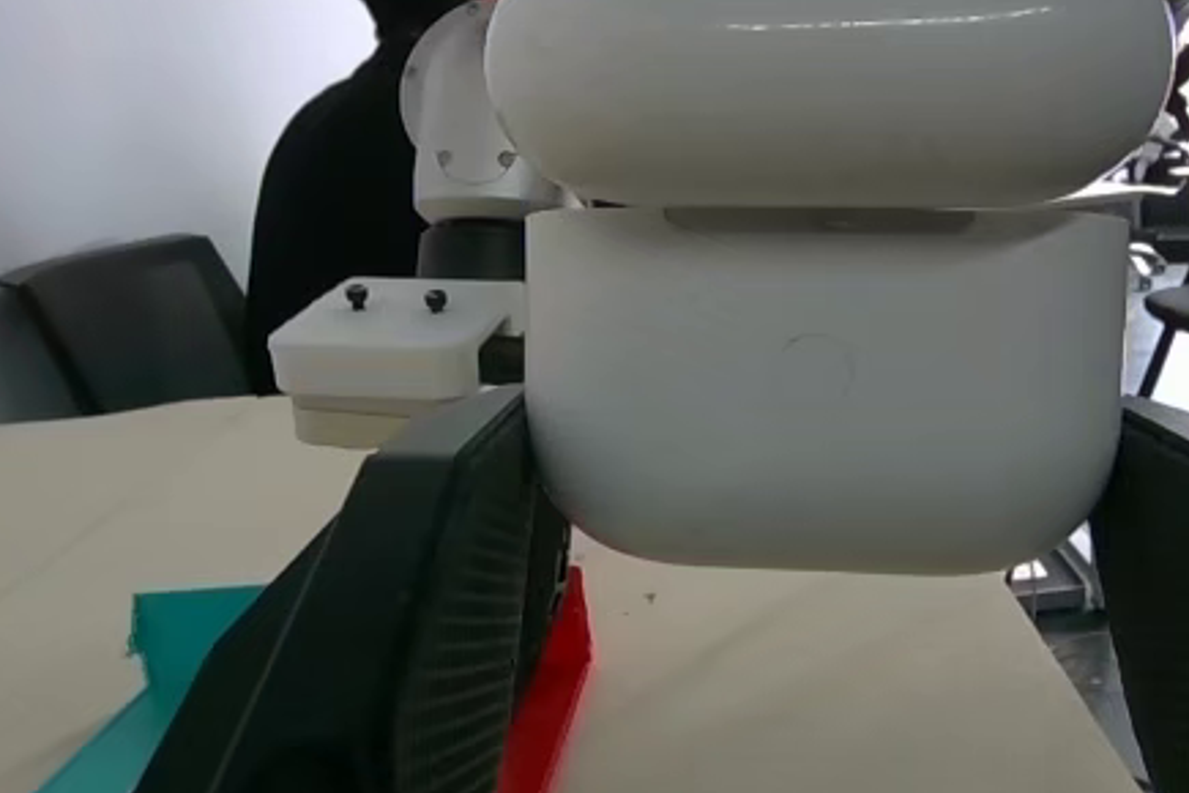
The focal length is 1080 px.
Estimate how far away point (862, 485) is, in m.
0.086
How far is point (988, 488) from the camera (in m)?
0.084
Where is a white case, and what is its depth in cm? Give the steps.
Position in the image: (835, 242)
Edge pixels: (526, 391), (1119, 391)
Size in the image = 1119 - 526 = 593 px
Real size ≈ 4.9 cm
Distance = focal length × real size / size in the image = 1080 × 4.9 / 593 = 8.9 cm
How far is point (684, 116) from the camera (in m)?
0.076
